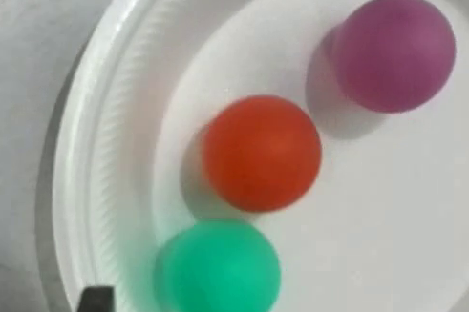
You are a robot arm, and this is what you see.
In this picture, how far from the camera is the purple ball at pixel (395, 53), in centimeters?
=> 22.2 centimeters
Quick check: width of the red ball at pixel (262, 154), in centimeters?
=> 4.0 centimeters
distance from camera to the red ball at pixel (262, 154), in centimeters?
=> 22.3 centimeters
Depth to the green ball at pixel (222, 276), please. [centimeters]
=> 22.5 centimeters
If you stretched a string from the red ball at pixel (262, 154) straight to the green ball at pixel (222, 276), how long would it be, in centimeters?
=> 4.1 centimeters
